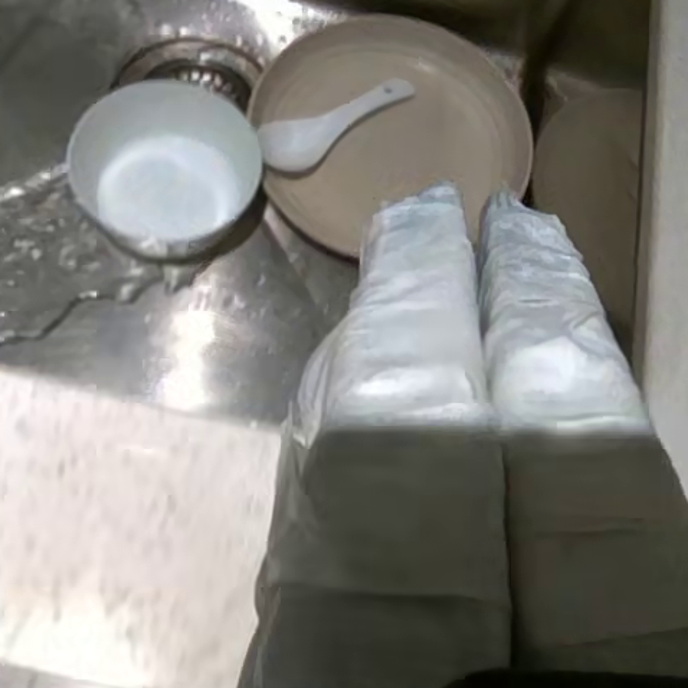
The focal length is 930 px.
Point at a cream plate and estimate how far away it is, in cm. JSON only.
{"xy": [445, 136], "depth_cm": 67.9}
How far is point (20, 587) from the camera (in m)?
0.320
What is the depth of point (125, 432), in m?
0.347
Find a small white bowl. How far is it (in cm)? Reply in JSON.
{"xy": [164, 166], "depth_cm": 63.2}
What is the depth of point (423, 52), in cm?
69.6
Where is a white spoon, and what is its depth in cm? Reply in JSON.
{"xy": [328, 127], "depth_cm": 66.4}
